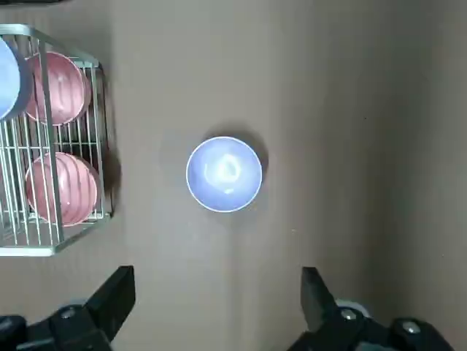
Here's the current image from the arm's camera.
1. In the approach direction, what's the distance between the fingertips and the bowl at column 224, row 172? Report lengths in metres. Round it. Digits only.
0.40
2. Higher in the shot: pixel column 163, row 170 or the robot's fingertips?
pixel column 163, row 170
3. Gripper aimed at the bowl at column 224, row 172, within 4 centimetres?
yes
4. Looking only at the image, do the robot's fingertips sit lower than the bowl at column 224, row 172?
yes
